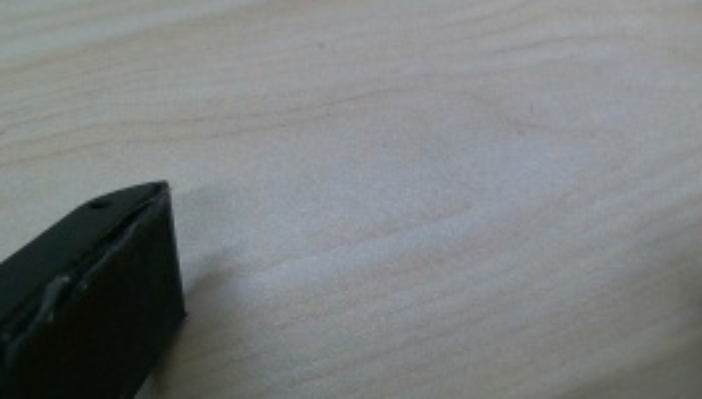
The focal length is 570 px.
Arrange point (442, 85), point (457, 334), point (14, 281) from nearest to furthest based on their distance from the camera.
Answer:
point (14, 281), point (457, 334), point (442, 85)

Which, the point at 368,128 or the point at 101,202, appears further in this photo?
the point at 368,128

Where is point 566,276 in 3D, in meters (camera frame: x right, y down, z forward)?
(0.039, 0.014, 0.102)

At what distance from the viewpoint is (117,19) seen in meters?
0.134

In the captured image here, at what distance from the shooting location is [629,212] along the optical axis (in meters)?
0.105

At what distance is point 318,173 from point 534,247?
0.044 metres

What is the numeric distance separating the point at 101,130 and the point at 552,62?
96 mm

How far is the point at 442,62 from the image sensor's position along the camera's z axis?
0.401 ft

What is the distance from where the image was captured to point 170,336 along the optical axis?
3.97 inches

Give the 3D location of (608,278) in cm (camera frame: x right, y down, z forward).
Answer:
(4.7, 1.4, 10.1)

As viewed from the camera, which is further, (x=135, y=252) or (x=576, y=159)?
(x=576, y=159)

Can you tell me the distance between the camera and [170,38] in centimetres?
13.0

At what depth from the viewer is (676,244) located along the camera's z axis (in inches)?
4.01

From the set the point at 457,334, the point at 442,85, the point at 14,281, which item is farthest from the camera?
the point at 442,85

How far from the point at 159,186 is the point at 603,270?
0.252 feet

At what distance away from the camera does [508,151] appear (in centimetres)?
11.2

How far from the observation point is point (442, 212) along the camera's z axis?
0.109m

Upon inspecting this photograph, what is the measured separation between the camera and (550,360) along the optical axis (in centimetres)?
9.6

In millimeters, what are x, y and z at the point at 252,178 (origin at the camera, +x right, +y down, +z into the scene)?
(-19, -4, 115)

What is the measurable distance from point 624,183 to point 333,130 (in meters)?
0.059

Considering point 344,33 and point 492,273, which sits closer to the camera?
point 492,273
